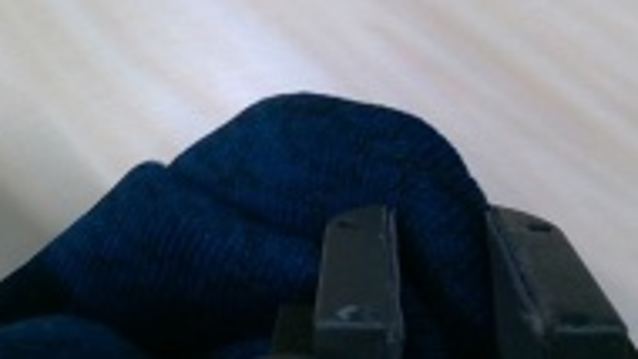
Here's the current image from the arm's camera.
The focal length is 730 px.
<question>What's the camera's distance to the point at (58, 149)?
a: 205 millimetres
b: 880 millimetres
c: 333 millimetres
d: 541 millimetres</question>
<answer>a: 205 millimetres</answer>
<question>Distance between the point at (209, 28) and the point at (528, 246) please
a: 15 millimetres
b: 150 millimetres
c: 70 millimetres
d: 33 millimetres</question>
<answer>b: 150 millimetres</answer>
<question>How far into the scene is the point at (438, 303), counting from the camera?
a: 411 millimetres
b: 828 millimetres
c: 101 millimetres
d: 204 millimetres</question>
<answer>c: 101 millimetres</answer>
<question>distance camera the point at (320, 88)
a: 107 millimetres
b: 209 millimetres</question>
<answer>b: 209 millimetres</answer>
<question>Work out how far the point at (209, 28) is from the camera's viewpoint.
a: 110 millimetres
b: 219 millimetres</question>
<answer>b: 219 millimetres</answer>
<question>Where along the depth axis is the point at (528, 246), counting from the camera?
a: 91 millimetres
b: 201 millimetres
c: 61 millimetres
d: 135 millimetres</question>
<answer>a: 91 millimetres</answer>
